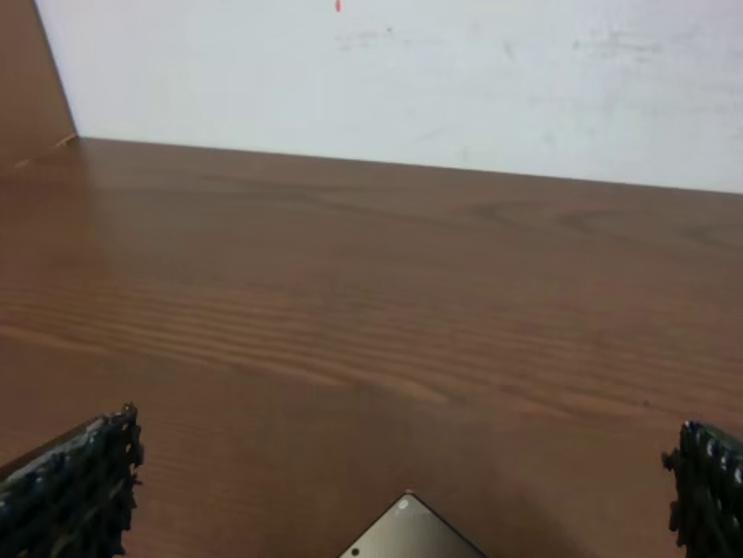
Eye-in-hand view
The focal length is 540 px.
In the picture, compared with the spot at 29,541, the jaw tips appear higher.
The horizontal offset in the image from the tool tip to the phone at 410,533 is 0.3 centimeters to the left.
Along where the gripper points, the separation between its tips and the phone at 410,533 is 9.2 centimeters.
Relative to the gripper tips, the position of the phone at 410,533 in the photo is lower.
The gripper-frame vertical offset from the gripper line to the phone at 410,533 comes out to 14.5 centimeters down.
